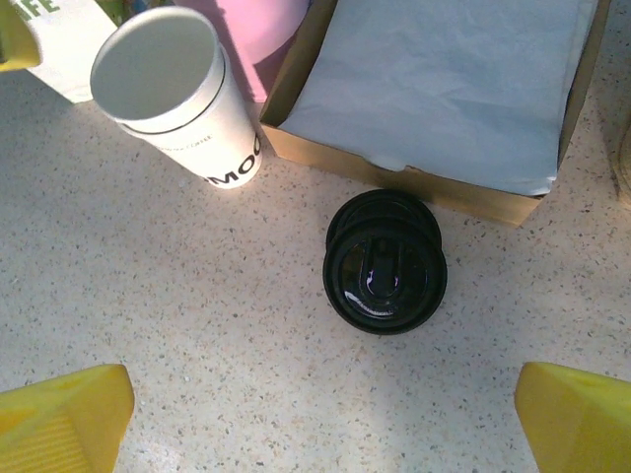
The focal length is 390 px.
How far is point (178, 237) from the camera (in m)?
0.347
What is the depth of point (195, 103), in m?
0.232
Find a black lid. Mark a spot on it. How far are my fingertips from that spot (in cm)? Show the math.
Where the fingertips would meet: pixel (322, 383), depth ≈ 9.3 cm
Black lid: pixel (385, 275), depth ≈ 26.7 cm
Forward = object depth − fingertip depth = 26.7 − 9.3 = 17.4 cm
Right of the fingertips ≈ 4.6 cm
Down from the fingertips ≈ -1.0 cm
Distance = √(forward² + right² + down²) = √(17.4² + 4.6² + (-1.0)²) = 18.0 cm
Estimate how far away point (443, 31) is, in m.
0.317
